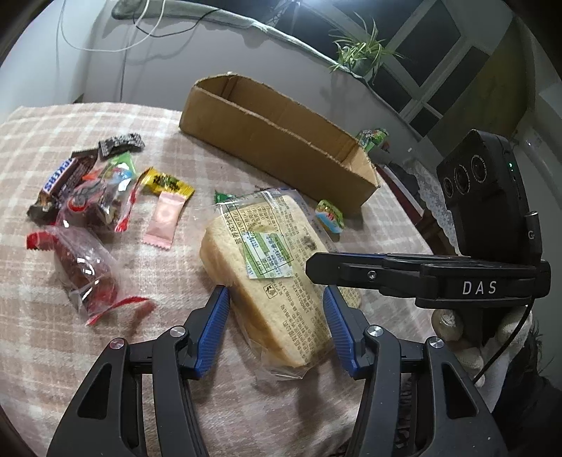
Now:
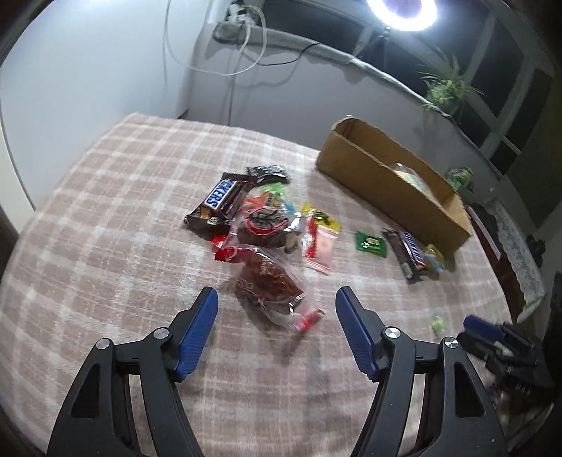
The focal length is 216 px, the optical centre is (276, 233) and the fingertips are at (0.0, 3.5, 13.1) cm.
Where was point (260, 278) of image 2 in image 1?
[64, 265]
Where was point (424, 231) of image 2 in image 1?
[317, 187]
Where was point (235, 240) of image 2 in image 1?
[62, 225]
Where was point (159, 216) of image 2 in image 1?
[11, 213]
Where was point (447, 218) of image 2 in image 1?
[345, 170]
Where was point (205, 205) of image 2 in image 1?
[43, 191]
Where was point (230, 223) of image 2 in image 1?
[60, 206]
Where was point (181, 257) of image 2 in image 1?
[23, 252]
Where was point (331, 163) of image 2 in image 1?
[195, 123]
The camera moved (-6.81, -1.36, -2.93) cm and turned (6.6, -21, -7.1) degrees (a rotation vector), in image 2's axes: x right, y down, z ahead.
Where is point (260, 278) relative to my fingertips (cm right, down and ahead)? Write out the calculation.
Same point in image 1: (64, 265)
Lens distortion: too large to triangulate
Estimated depth ≈ 12.8 cm
Right of the camera = (x − centre x) × depth ÷ focal length = (260 − 276) × 12.8 ÷ 216 = -0.9 cm
Down from the camera = (y − centre y) × depth ÷ focal length = (278 − 233) × 12.8 ÷ 216 = 2.7 cm
From the fingertips = (right, down, depth) − fingertips = (-0.9, 2.7, 12.8) − (0.0, 3.5, 13.1) = (-0.9, -0.8, -0.3) cm
Is that point where the fingertips would close? yes
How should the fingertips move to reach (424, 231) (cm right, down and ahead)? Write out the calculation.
Same point in image 1: (317, 187)
Lens distortion: too large to triangulate
Estimated depth ≈ 24.8 cm
Right of the camera ≈ 20.4 cm
Down from the camera ≈ -0.3 cm
From the fingertips = (right, down, depth) − fingertips = (20.4, -0.3, 24.8) − (0.0, 3.5, 13.1) = (20.4, -3.8, 11.7) cm
Is that point where the fingertips would close? no
